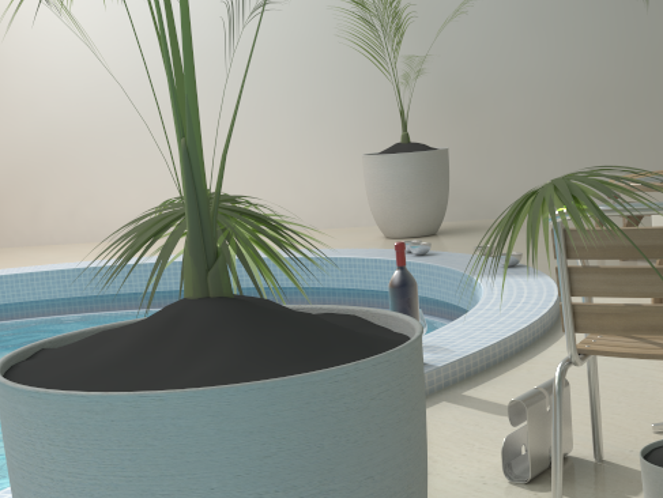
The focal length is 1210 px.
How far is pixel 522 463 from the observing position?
3200 mm

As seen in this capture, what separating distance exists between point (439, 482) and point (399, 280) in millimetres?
1146

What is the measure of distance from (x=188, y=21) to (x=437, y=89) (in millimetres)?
8379

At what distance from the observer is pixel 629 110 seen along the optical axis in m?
9.68

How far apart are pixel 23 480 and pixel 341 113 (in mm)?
8693

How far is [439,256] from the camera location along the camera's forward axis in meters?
7.24

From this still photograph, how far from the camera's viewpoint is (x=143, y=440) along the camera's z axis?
155 centimetres

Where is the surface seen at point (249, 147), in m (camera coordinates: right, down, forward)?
(-0.71, -0.88, 10.47)

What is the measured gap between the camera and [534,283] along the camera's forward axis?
5885 millimetres

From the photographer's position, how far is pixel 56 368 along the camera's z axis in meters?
1.82

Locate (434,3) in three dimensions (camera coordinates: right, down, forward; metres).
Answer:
(0.84, -2.00, 9.94)

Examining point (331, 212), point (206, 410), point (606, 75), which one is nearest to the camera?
point (206, 410)

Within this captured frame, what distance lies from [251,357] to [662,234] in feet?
4.26

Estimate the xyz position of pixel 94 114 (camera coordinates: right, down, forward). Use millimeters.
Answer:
(-2121, -1199, 10775)

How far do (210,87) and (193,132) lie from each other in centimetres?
880

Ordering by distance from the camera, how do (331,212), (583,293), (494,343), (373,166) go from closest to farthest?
(583,293), (494,343), (373,166), (331,212)

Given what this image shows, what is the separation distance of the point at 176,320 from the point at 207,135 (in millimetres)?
8854

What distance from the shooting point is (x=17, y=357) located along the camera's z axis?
191 cm

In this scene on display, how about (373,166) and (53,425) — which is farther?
(373,166)

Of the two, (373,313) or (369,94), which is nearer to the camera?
(373,313)

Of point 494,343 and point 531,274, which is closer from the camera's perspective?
point 494,343

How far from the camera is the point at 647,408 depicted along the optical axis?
12.2 ft

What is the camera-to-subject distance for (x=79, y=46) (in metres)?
10.7
